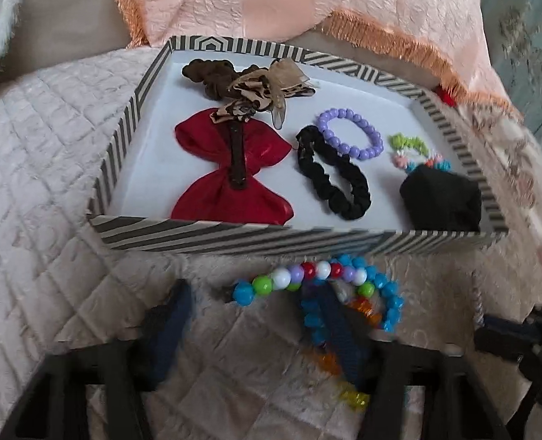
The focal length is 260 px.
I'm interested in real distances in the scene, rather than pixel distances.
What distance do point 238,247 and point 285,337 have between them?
52 millimetres

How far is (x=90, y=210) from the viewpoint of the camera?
95 mm

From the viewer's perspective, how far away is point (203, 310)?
119 mm

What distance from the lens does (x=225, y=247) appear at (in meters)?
0.125

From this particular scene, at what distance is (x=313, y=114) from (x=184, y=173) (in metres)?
0.136

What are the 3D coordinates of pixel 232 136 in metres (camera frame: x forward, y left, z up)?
(0.152, 0.023, 0.052)

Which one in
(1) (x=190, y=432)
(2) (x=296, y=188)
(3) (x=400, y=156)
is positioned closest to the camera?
(1) (x=190, y=432)

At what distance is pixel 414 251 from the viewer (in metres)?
0.160

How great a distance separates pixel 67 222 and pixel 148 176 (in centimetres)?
6.2

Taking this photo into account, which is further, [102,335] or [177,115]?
[177,115]

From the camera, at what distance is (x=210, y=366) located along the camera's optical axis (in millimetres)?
104

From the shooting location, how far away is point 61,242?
0.378 feet

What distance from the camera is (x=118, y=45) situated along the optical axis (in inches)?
10.74

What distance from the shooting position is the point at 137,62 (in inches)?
9.07

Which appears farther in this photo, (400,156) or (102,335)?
(400,156)

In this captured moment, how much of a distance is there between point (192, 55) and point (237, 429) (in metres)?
0.316

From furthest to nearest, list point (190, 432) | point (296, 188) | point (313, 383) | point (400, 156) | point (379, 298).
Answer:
point (400, 156) → point (296, 188) → point (379, 298) → point (313, 383) → point (190, 432)

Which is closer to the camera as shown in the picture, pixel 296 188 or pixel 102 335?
pixel 102 335

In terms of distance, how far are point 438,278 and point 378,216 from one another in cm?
7.1

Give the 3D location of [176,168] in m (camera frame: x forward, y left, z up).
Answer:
(0.157, 0.061, 0.034)

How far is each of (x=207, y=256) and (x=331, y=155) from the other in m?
0.119

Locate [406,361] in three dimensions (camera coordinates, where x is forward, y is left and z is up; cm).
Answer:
(6.2, -4.2, -4.3)

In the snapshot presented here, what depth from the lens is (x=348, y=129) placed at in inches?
8.92
